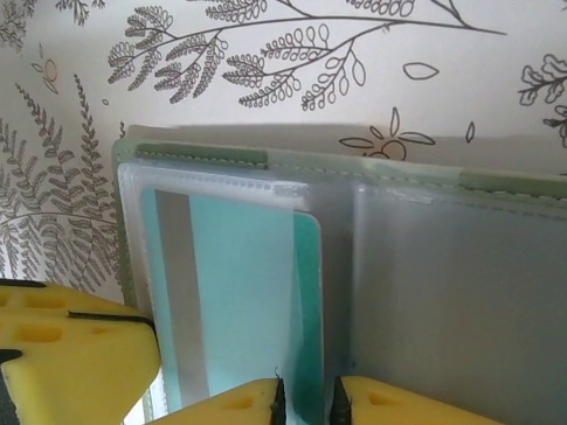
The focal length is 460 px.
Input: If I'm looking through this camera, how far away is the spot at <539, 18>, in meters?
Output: 0.069 m
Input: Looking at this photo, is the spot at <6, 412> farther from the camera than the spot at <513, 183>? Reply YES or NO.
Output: YES
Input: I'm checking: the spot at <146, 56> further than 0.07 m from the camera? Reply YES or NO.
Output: YES
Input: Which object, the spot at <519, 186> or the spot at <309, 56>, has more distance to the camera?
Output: the spot at <309, 56>
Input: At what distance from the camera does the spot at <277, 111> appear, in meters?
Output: 0.103 m
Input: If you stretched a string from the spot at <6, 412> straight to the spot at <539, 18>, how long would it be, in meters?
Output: 0.124 m
